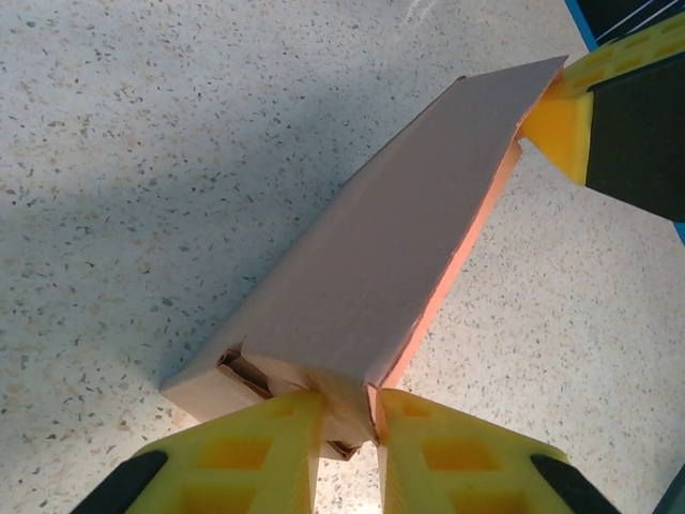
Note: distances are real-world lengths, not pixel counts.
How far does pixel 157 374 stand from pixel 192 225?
0.07 meters

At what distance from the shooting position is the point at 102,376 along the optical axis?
0.16 metres

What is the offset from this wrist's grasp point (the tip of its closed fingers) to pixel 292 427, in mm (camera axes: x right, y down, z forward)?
(-10, -5, -22)

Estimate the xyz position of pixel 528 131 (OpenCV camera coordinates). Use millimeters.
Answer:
(74, -50, 164)

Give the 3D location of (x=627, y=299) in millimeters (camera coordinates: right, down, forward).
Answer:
(271, 41, 391)

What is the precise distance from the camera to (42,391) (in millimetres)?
153

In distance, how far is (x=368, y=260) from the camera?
92 millimetres

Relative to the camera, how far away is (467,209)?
9.3 centimetres

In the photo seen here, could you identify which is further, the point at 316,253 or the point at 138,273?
the point at 138,273

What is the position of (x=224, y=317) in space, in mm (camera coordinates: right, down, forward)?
(-55, 29, 195)

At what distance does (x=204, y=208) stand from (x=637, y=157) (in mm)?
180

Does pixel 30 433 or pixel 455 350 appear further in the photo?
pixel 455 350

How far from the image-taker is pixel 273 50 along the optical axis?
0.26 m

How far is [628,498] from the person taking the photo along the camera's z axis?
0.990ft

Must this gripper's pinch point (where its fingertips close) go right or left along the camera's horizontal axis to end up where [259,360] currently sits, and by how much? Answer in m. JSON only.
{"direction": "left", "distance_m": 0.018}

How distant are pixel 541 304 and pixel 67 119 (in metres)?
0.32

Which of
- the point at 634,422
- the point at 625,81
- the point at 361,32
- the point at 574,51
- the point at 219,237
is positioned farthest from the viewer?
the point at 574,51

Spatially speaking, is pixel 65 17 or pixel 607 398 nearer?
pixel 65 17

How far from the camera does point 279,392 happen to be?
0.09 m

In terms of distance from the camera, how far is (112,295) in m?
0.17

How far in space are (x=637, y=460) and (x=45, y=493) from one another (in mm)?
386

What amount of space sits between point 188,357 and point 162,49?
0.532ft

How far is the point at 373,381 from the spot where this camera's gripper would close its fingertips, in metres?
0.03

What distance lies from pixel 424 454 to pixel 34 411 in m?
0.15

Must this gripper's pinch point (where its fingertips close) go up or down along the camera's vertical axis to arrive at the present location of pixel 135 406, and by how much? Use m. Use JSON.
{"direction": "down", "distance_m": 0.026}

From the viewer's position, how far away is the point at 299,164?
24.5 cm

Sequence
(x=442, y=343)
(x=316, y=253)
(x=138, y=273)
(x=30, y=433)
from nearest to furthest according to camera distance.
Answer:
(x=316, y=253)
(x=30, y=433)
(x=138, y=273)
(x=442, y=343)
